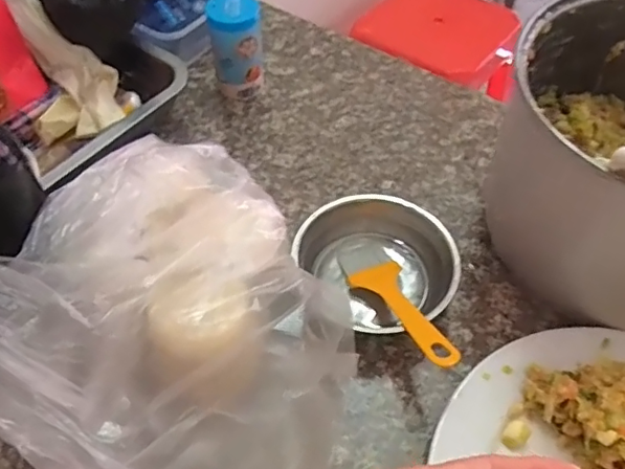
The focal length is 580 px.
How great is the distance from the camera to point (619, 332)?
0.410 meters

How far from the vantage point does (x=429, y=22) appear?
116.9cm

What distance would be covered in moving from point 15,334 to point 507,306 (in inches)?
13.25

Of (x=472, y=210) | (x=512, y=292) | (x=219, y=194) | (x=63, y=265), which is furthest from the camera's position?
(x=472, y=210)

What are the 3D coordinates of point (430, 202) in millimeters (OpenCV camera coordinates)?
(104, -28, 514)

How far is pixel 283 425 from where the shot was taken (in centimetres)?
37.2

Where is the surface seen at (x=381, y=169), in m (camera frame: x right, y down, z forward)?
(0.063, -0.060, 0.535)

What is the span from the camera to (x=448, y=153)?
1.796ft

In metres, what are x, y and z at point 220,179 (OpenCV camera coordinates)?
(-0.065, -0.039, 0.412)

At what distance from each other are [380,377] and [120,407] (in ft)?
0.576

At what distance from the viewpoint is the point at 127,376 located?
345 mm

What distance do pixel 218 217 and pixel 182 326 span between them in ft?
0.244

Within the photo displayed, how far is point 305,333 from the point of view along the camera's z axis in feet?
1.122

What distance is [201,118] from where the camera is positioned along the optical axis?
57.5 cm

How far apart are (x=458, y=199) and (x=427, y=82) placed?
160 mm

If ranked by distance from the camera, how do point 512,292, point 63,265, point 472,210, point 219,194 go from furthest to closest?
point 472,210, point 512,292, point 219,194, point 63,265

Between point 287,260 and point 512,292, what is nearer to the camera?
point 287,260

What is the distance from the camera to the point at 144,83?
54.1 centimetres

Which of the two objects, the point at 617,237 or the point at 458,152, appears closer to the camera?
the point at 617,237

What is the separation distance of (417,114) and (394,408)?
305 millimetres

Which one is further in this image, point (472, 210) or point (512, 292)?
point (472, 210)

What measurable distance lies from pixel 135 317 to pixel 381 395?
176 mm

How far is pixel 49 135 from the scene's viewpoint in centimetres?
50.4
